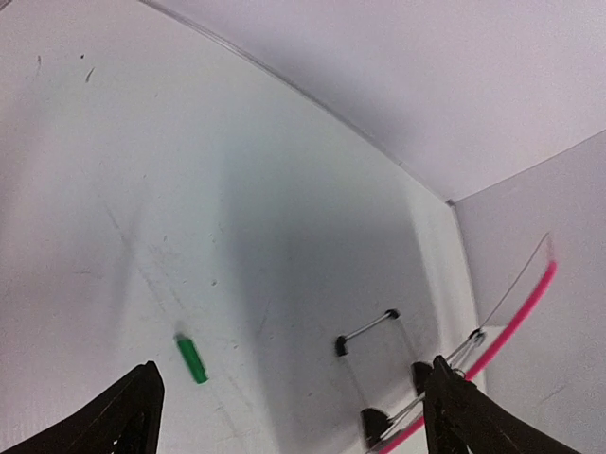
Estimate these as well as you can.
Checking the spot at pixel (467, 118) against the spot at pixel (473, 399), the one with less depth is the spot at pixel (473, 399).
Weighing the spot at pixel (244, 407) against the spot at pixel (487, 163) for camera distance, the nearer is the spot at pixel (244, 407).
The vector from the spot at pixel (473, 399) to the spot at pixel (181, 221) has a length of 11 in.
